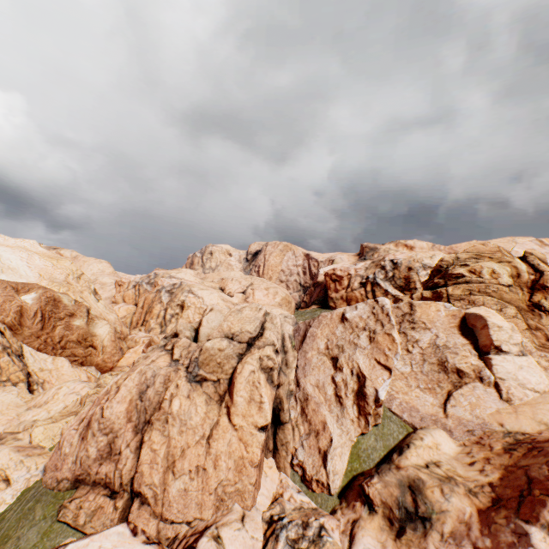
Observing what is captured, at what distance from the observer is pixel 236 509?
10109 mm

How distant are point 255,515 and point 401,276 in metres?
61.7

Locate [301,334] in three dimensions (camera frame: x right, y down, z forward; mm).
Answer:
(1559, 3439, 15836)

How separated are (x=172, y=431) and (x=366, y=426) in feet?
28.1

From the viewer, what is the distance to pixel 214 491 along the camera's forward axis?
1059 cm

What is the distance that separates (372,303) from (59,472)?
57.9 ft

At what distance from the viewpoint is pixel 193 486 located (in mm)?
10836

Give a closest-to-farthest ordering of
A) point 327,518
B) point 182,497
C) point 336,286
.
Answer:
point 327,518 → point 182,497 → point 336,286

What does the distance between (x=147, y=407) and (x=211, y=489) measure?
514 cm

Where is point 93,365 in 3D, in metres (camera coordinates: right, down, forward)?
(-24.85, 12.57, 37.78)

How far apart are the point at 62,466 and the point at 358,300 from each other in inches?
2460

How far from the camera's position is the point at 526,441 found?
9367mm

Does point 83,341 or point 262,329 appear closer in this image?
point 262,329

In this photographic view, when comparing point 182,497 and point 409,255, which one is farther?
point 409,255

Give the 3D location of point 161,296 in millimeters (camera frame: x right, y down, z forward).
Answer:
(-25337, 4913, 61656)

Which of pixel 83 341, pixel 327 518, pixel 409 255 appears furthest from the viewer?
pixel 409 255

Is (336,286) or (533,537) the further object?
(336,286)

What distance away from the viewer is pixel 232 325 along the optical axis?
1459cm

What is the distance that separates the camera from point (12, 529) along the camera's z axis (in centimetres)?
1179

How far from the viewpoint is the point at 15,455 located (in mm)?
15234

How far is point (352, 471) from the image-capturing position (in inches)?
436

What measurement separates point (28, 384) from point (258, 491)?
98.4ft

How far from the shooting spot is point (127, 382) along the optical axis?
1365cm
